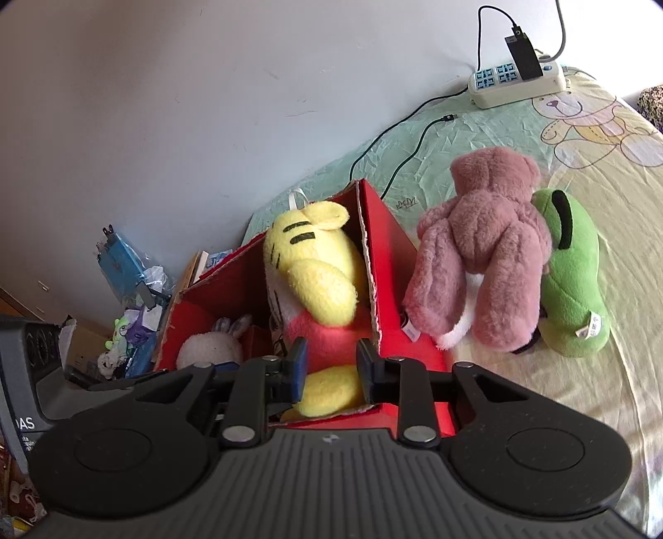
Question: How far from the power strip at x=518, y=83 is the pink bear plush at x=481, y=265? Reply in plain English.
Answer: A string stretched from the pink bear plush at x=481, y=265 to the power strip at x=518, y=83 would measure 15.0 in.

Question: What's the spatial distance between the tiger plush at x=327, y=390 and the green frog plush at x=576, y=290? Reply in plain English.
Answer: The segment joining the tiger plush at x=327, y=390 and the green frog plush at x=576, y=290 has a length of 6.7 in.

Question: How long would a straight line from pixel x=495, y=66 to pixel x=458, y=377 be? Reply in plain English.
Answer: The Euclidean distance from pixel x=495, y=66 to pixel x=458, y=377 measures 24.0 in.

Question: For the pink bear plush at x=481, y=265 and the power strip at x=518, y=83, whose distance to the camera is larger? Reply in plain English.
Answer: Of the pink bear plush at x=481, y=265 and the power strip at x=518, y=83, the more remote from the camera is the power strip.

Question: Give the depth of pixel x=192, y=149 relative to the camera. Reply in plain English.
Answer: In camera coordinates, pixel x=192, y=149 has a depth of 24.7 in.

Question: Is pixel x=551, y=445 or the green frog plush at x=576, y=290 the nearer one? Reply in plain English.
Answer: Pixel x=551, y=445 and the green frog plush at x=576, y=290 differ in depth, and the closer of them is pixel x=551, y=445.

